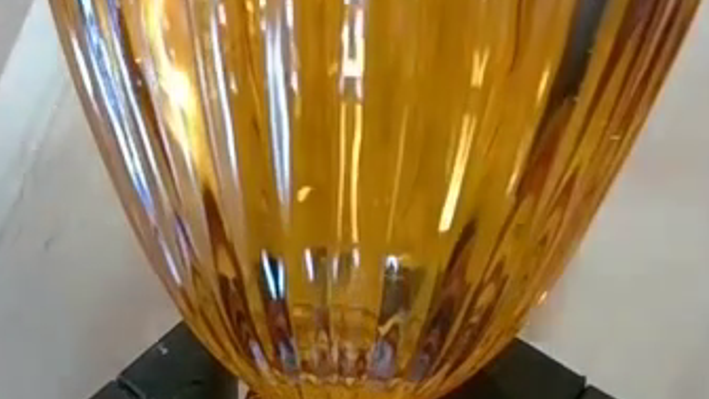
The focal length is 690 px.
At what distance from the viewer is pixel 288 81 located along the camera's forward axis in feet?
0.20

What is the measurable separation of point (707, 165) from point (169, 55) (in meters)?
0.16

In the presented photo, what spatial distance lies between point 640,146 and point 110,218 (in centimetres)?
12.7

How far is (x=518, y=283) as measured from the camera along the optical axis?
2.85 inches

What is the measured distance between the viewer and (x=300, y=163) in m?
0.06

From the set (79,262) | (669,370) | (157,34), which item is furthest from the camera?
(669,370)

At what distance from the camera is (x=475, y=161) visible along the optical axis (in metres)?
0.07

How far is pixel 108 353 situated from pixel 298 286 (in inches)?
2.97

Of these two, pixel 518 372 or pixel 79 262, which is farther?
pixel 79 262

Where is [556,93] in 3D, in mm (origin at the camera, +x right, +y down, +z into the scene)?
(18, -10, 66)

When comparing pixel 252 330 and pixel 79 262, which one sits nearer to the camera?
pixel 252 330

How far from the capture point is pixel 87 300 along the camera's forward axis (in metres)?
0.13

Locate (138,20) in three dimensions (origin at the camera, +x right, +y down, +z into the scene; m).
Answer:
(-0.020, -0.017, 0.062)

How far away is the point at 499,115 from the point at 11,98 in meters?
0.10

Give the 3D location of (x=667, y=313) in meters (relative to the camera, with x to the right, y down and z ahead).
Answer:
(0.074, 0.027, 0.173)

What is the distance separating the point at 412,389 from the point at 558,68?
3.5 cm

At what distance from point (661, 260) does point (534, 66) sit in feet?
0.42

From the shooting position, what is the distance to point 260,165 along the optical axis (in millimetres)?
64

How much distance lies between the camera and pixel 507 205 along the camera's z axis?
0.07 meters

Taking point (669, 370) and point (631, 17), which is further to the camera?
point (669, 370)

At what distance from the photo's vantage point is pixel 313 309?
0.07 metres

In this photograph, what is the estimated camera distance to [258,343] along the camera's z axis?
0.229 feet

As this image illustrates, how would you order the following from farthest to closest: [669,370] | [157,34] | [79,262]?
[669,370] > [79,262] > [157,34]
